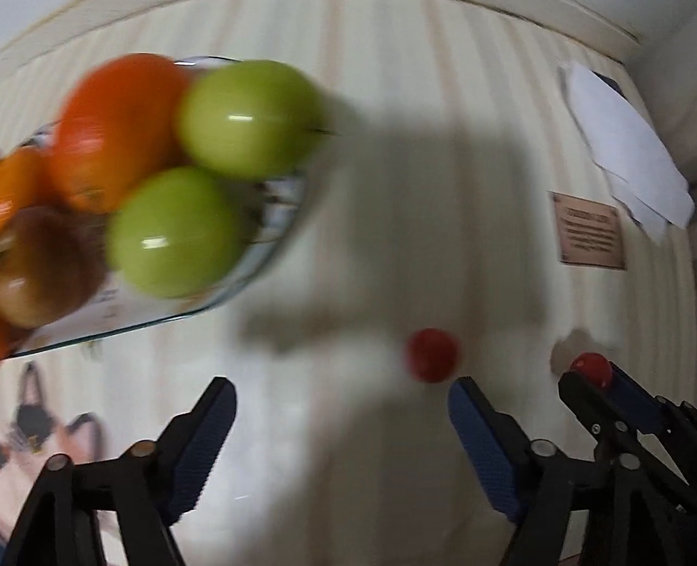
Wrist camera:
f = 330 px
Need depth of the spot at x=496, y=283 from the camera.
0.171 m.

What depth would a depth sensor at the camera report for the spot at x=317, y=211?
0.170 m.

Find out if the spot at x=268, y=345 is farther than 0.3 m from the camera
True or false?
False.

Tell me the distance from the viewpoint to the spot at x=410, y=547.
0.145 m.

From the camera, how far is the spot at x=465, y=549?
0.146 m.

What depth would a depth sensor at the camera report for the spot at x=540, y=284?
0.173 m.

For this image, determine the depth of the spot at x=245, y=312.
0.160 m.

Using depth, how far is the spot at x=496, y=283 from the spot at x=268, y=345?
0.126 m.

